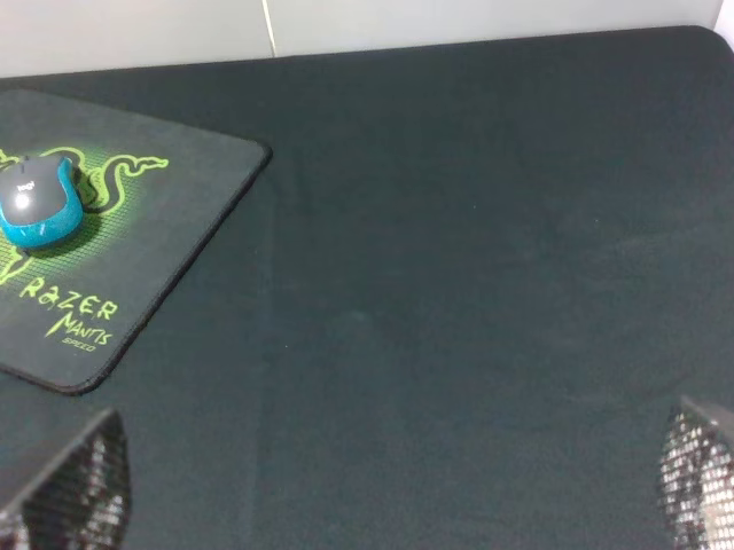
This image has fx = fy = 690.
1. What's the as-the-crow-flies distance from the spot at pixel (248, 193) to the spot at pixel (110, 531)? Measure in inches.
Somewhere around 17.3 inches.
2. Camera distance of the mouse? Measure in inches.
The mouse sits about 18.9 inches away.
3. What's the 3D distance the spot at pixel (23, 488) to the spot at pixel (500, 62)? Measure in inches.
It's about 23.4 inches.
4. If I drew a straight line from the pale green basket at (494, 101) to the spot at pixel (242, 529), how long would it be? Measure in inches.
I can't see the pale green basket here.
